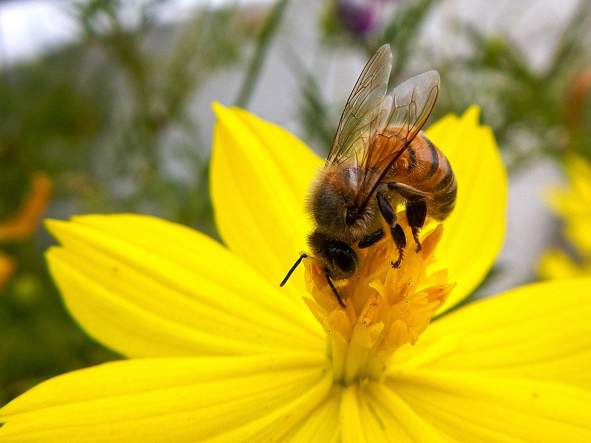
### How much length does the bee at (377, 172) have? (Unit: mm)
13 mm

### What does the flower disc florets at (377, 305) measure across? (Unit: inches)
0.4 in

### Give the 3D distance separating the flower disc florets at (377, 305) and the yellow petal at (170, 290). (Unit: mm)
13 mm

